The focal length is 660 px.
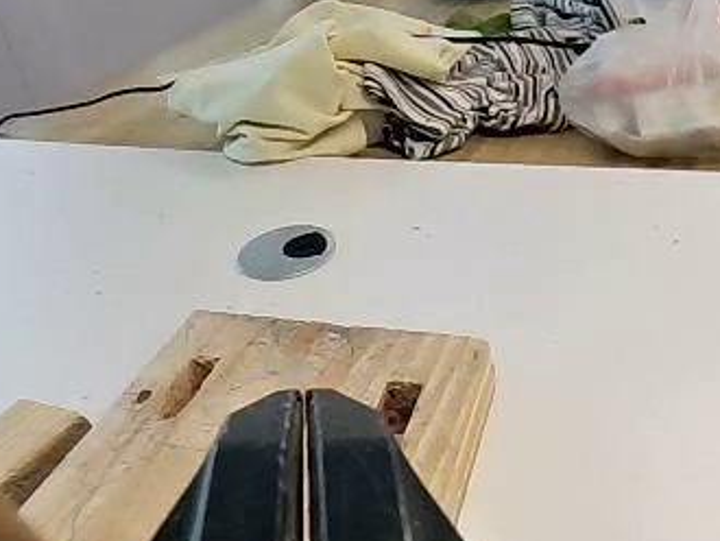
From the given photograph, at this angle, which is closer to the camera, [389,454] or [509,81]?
[389,454]

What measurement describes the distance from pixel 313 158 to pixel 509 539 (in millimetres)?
360

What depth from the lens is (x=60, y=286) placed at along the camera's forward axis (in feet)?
1.361

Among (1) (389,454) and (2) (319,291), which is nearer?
(1) (389,454)

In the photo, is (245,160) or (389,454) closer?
(389,454)

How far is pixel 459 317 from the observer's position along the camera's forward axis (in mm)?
327

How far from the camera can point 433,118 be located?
0.512 meters

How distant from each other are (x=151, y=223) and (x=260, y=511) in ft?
1.420

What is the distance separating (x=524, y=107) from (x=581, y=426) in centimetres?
33.5

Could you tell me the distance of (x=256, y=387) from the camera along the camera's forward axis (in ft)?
0.769

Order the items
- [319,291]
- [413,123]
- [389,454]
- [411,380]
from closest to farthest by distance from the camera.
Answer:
[389,454], [411,380], [319,291], [413,123]

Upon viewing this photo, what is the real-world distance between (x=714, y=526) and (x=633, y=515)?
0.023m

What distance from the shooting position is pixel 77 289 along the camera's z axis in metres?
0.409

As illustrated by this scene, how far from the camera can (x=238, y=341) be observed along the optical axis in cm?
25.9

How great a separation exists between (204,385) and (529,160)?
1.116ft

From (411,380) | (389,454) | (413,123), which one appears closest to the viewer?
(389,454)

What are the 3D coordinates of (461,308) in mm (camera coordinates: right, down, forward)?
(49, 19, 333)

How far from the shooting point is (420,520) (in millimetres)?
66

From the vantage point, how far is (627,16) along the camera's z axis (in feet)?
1.638

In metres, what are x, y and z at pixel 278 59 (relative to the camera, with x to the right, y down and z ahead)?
(-0.061, -0.150, 0.511)

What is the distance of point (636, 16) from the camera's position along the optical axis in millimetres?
490

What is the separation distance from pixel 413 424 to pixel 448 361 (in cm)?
3.4

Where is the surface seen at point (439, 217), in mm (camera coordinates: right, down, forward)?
(47, -30, 415)
